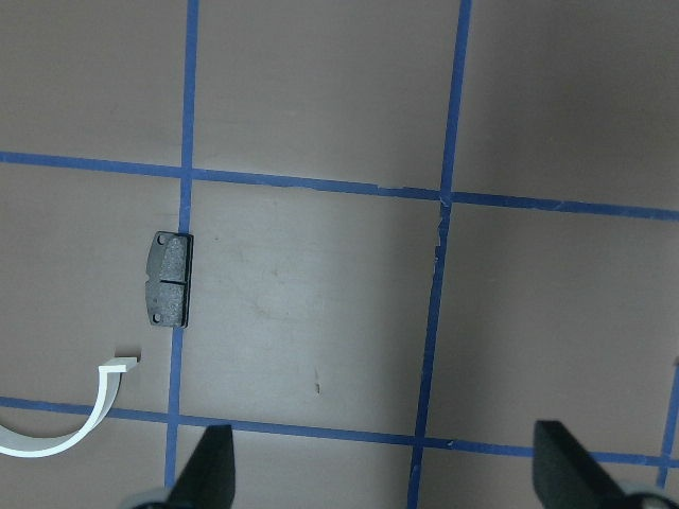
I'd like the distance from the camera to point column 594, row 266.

46.0 centimeters.

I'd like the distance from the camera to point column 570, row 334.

46.8 centimeters.

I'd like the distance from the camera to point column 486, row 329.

46.9 centimeters.

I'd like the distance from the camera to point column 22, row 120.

45.3 centimeters.

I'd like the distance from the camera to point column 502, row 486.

48.7 centimeters.

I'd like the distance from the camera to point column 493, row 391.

47.6 centimeters.

